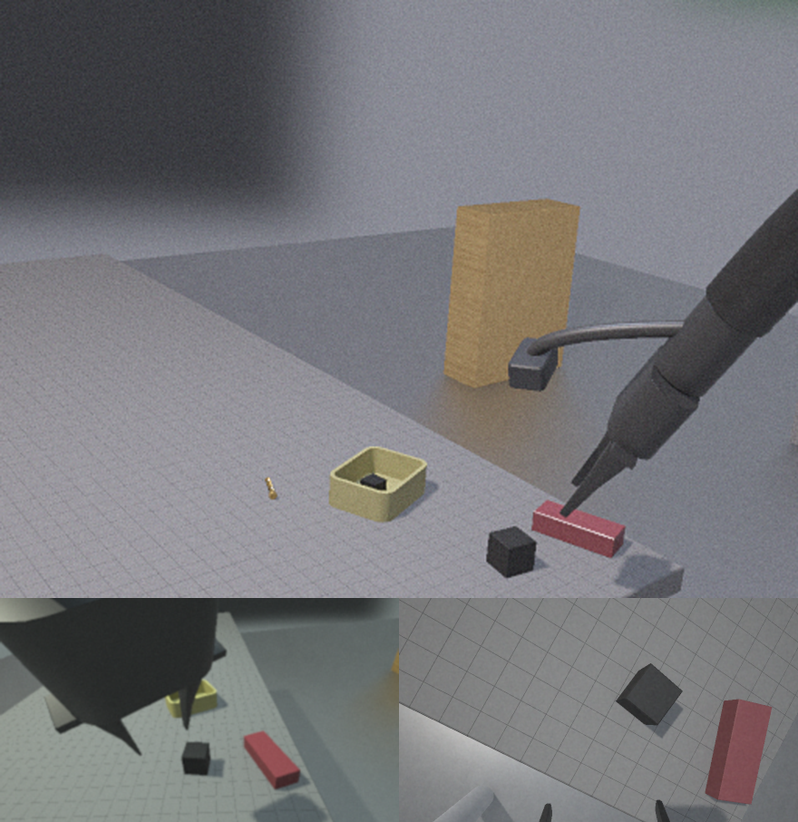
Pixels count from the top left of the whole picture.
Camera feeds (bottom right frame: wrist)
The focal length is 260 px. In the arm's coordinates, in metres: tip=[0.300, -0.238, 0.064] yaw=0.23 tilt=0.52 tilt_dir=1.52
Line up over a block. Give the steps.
Block: pixel (649, 695)
Spot straight below the gripper: (582, 764)
Error right in the image ≈ 0.050 m
Error up in the image ≈ 0.057 m
Image right, in the arm's axes = (cos(yaw), sin(yaw)) = (cos(0.23), sin(0.23)) = (0.974, 0.228)
Image up, in the arm's axes = (-sin(yaw), cos(yaw)) = (-0.228, 0.974)
Move = error right × image right + error up × image up = 0.050 × (0.974, 0.228) + 0.057 × (-0.228, 0.974) = (0.036, 0.067) m
Goal = tip + move = (0.300, -0.238) + (0.036, 0.067) = (0.336, -0.171) m
Distance to move = √(0.036² + 0.067²) = 0.076 m
Already lined up (within 0.02 m)? 0.076 ≥ 0.02, so no
